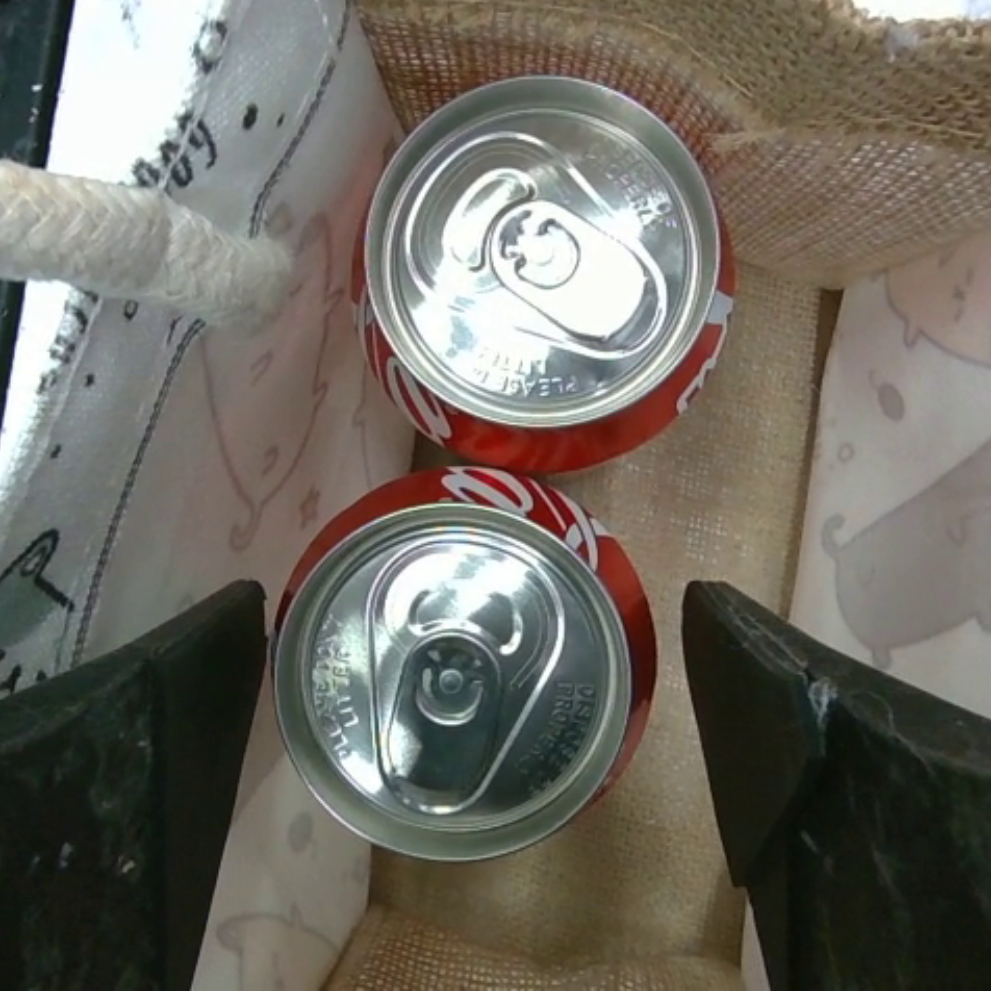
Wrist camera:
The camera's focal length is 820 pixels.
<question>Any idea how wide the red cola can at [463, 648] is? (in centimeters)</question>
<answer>5.9 centimeters</answer>
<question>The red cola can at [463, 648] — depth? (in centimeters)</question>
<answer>12.3 centimeters</answer>
